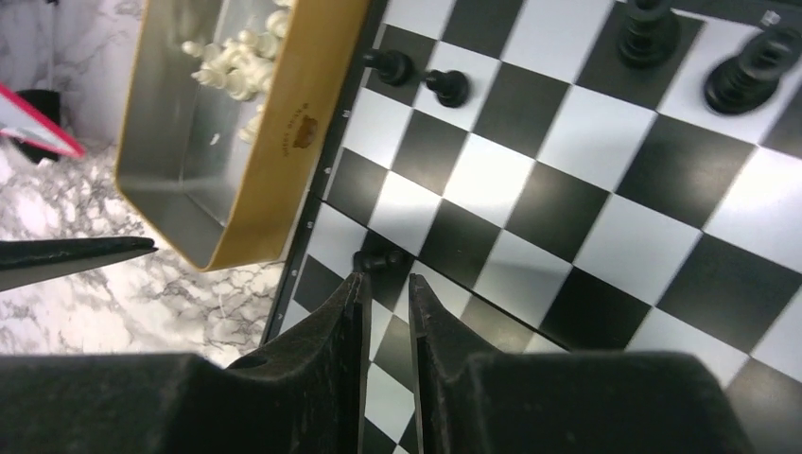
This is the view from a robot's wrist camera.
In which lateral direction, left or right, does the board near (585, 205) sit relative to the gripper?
Right

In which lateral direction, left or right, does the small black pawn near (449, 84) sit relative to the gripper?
Right

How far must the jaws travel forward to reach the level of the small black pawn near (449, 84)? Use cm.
7.5 cm

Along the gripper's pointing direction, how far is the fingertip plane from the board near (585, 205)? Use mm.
28 mm

